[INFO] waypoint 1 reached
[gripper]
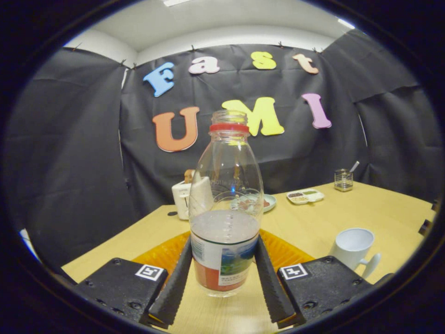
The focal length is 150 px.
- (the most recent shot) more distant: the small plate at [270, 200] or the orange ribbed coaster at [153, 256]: The small plate.
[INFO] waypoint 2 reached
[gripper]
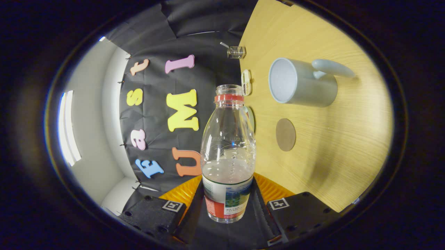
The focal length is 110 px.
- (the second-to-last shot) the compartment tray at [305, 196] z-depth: 58.8 centimeters.
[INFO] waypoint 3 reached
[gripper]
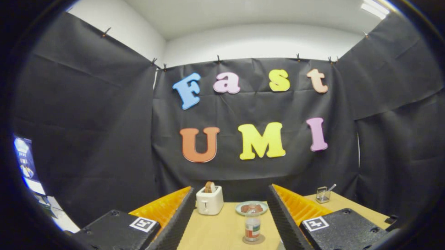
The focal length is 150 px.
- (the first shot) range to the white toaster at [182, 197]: 56.0 centimeters.
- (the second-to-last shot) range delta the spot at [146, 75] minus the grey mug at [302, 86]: 71.8 centimeters.
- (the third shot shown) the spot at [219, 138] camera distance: 114.1 centimeters.
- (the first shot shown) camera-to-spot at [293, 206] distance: 52.9 centimeters.
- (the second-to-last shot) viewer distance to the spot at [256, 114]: 53.0 centimeters.
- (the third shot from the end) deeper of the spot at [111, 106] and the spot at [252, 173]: The spot at [111, 106].
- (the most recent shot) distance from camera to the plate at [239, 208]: 78.2 centimeters.
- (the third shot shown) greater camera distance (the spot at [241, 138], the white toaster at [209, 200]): The spot at [241, 138].
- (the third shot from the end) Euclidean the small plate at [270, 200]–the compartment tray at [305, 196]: 16.3 centimeters.
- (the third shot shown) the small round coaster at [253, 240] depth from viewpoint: 42.3 centimeters.
